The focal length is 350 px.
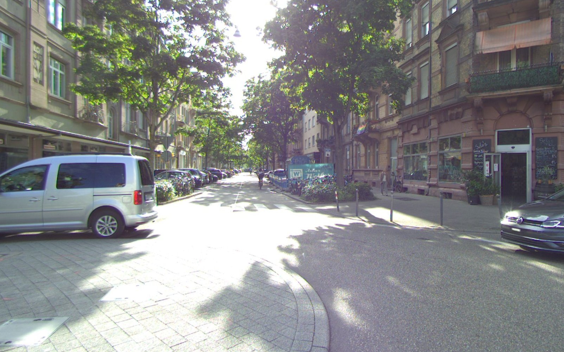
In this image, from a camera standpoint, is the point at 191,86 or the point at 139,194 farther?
the point at 191,86

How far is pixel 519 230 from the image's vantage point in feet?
20.3

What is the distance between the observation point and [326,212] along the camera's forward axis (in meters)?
12.6

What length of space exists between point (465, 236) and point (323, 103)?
11730 mm

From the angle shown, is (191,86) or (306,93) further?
(191,86)

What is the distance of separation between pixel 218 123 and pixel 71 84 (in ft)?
67.4

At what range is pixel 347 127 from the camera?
34161mm

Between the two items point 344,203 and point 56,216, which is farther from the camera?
point 344,203

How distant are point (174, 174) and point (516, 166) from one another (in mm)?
19635

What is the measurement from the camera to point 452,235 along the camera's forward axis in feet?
26.0

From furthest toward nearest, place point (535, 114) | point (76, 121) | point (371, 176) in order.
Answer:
1. point (371, 176)
2. point (76, 121)
3. point (535, 114)

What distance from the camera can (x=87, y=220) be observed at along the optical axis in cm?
763

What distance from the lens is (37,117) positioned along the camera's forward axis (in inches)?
678

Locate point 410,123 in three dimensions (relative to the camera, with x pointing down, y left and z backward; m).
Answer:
(-3.14, -7.92, -20.87)

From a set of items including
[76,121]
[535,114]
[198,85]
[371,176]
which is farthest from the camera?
[371,176]

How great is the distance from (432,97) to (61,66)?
20.5 m

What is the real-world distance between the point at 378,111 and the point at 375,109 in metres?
1.54

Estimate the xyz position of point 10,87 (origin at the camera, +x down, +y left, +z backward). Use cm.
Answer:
(-365, 1156, -1537)

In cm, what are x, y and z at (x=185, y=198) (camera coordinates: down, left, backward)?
(111, 482, -1783)

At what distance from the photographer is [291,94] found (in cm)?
1922

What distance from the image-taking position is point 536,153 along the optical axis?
13.4 m

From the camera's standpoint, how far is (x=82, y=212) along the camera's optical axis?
24.8ft

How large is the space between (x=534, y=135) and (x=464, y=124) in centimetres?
276
